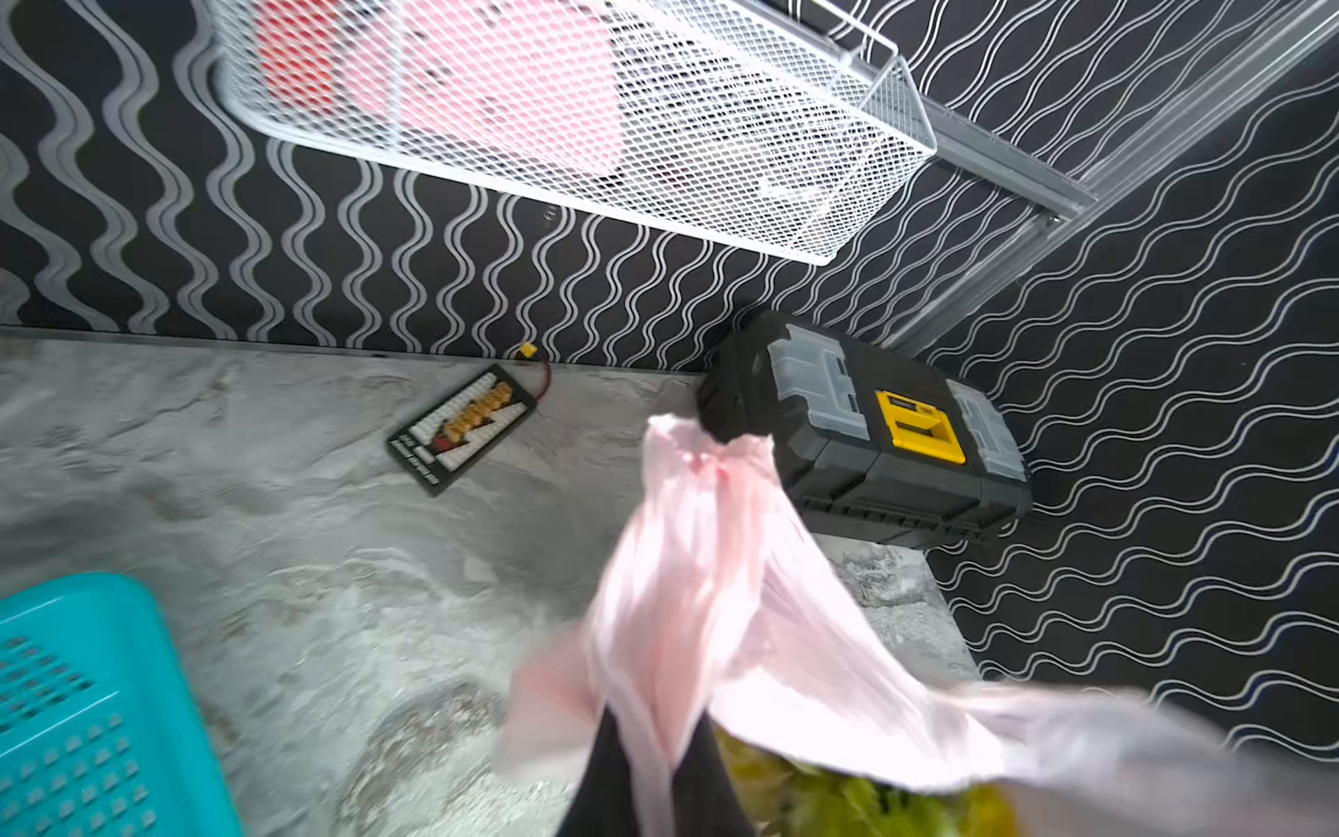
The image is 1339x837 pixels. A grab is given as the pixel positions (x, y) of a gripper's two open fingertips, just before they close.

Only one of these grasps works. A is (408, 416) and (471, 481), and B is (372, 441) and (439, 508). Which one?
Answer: A

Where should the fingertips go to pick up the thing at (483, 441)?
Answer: [[443, 392], [504, 452]]

